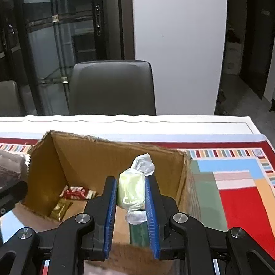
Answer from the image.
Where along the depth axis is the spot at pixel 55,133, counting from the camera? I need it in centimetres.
30.7 centimetres.
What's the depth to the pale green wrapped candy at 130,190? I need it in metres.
Maybe 0.120 metres.
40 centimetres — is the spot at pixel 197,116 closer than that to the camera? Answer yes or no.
no
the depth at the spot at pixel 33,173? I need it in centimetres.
About 27.5 centimetres from the camera.
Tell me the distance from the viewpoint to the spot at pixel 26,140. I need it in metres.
Maybe 0.534 metres.
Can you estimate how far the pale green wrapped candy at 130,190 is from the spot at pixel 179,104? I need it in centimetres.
About 132.4 centimetres.
